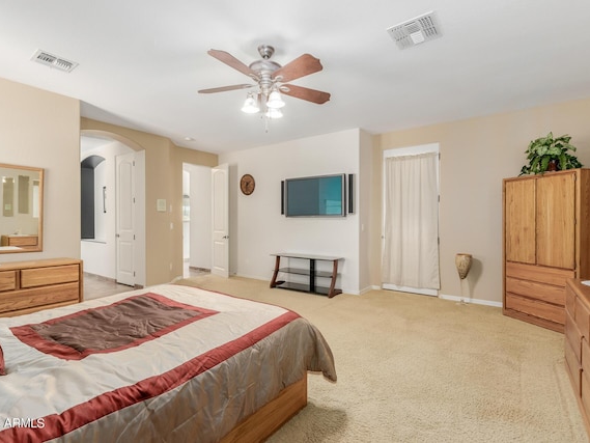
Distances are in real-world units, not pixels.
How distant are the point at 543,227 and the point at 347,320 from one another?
2.42m

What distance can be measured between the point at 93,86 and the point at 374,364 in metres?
3.95

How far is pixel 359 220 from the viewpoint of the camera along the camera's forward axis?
4995mm

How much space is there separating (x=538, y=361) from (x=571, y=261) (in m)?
1.22

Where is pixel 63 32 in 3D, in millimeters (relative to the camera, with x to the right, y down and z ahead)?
(-1760, -1440, 2463)

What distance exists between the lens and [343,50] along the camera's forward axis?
8.71ft

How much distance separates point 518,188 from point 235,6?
11.6 feet

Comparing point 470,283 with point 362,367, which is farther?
point 470,283

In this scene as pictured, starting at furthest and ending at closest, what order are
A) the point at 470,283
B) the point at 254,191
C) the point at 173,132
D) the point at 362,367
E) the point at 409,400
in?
the point at 254,191
the point at 173,132
the point at 470,283
the point at 362,367
the point at 409,400

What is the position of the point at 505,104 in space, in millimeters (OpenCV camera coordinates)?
(2617, -1455, 3847)

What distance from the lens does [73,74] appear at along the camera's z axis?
3150 millimetres

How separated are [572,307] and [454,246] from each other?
93.9 inches

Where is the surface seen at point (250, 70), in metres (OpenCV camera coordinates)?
(-0.34, -1.18, 2.47)

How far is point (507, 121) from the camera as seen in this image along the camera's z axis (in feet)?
13.6

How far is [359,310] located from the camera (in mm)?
4156

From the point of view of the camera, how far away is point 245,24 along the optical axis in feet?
7.57

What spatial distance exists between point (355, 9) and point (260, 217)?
4.50 m

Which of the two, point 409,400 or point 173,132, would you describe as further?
point 173,132

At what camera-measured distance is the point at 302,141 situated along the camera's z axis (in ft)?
18.5

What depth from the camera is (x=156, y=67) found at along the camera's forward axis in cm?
301

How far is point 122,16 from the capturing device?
2247mm

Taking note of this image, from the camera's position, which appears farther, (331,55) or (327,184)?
(327,184)

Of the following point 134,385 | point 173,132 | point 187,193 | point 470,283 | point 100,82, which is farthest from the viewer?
point 187,193
